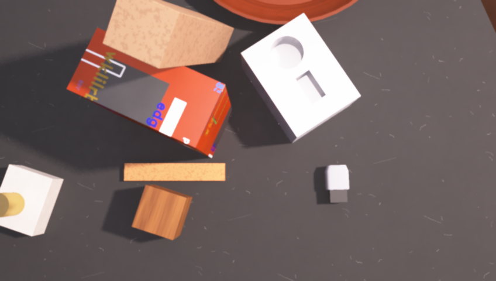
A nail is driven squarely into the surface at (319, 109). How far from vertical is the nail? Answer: 0 deg
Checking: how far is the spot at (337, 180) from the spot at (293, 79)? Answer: 11.8 centimeters
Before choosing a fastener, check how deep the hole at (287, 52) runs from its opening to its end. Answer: 2.7 centimeters
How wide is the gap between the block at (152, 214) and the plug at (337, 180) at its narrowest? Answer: 14.6 centimeters
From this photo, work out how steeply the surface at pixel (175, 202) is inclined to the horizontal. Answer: 0 deg
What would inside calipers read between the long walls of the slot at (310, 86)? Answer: 1.7 centimeters
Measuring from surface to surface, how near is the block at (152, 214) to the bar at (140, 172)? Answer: 0.5 centimeters
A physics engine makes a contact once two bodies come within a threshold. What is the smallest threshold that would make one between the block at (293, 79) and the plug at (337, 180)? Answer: 4.2 centimeters
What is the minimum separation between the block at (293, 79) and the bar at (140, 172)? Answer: 7.4 centimeters
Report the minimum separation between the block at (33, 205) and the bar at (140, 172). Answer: 7.0 centimeters
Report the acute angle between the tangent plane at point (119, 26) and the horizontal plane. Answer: 18 deg
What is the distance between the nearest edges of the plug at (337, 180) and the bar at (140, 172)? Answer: 10.9 centimeters
